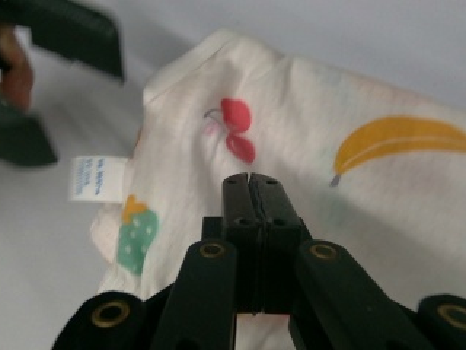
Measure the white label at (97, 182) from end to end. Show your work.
Actual span ≈ 2.0 cm
Endpoints: (97, 202), (99, 157)
Span in pixels = √((99 − 97)² + (202 − 157)²) = 45 px
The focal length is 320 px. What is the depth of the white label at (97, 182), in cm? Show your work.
Depth = focal length × actual span / span in pixels = 320 × 2.0 / 45 = 14.2 cm
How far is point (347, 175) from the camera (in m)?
0.114
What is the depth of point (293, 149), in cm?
12.3
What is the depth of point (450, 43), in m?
0.131
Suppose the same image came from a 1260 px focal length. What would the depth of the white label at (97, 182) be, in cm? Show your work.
Depth = focal length × actual span / span in pixels = 1260 × 2.0 / 45 = 56.0 cm
